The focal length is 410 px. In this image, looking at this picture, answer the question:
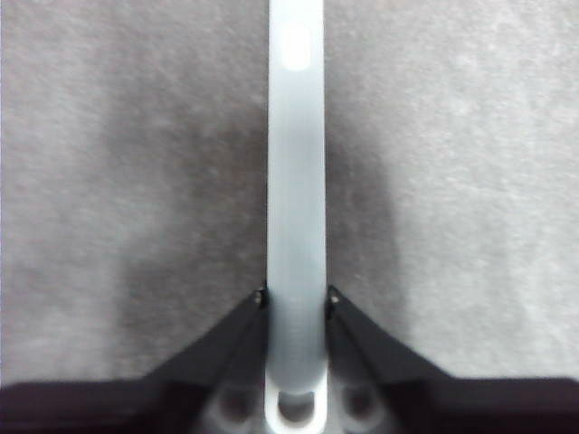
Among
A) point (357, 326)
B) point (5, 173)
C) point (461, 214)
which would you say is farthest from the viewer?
point (461, 214)

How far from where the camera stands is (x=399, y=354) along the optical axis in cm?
8.8

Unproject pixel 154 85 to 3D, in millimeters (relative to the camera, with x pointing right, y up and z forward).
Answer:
(-50, 46, 144)

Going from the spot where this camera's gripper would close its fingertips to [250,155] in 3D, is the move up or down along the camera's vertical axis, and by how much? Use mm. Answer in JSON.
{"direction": "up", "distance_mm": 49}

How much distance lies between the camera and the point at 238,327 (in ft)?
0.333

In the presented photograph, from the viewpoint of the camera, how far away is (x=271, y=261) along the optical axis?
0.406 feet

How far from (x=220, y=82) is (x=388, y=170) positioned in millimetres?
70

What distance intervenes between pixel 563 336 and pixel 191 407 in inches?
5.73

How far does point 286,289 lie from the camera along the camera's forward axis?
120 mm

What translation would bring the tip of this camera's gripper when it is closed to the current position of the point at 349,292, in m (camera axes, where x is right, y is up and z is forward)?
(0.018, 0.001, 0.008)

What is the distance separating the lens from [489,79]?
6.79 inches

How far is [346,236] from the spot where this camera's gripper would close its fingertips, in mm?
30

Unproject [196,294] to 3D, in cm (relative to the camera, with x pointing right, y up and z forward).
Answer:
(-3.2, -2.5, 13.2)

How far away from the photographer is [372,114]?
0.158 m

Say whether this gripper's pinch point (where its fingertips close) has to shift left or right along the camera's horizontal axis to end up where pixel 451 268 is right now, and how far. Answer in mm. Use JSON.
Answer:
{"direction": "right", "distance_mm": 57}

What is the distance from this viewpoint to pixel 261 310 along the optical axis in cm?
11.8

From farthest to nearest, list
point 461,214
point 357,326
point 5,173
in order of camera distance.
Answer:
1. point 461,214
2. point 5,173
3. point 357,326

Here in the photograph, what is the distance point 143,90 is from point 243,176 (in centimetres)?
4.6

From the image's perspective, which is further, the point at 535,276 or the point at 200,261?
the point at 535,276

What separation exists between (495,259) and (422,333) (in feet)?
0.134

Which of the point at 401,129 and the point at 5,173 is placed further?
the point at 401,129

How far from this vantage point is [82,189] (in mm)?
132

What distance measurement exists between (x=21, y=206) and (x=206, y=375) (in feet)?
0.293

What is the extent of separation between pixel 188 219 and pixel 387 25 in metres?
0.112

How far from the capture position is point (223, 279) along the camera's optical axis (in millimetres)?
134

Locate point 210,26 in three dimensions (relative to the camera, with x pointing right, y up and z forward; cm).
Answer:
(-3.2, 7.1, 15.4)

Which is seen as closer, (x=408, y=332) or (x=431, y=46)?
(x=408, y=332)
